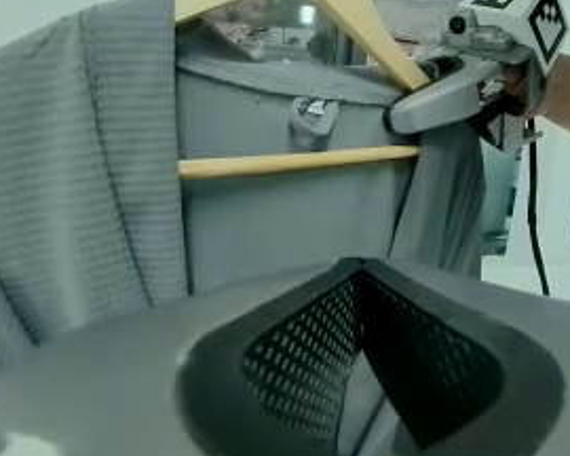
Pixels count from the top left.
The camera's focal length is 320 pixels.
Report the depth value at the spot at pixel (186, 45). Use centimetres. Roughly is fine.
~16 cm

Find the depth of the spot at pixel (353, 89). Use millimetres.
~202 mm

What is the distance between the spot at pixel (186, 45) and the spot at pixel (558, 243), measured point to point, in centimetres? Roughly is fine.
~151 cm

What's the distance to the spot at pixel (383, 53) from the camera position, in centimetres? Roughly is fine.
~19 cm

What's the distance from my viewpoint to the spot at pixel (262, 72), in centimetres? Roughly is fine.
~18 cm

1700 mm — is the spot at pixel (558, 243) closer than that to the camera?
Yes

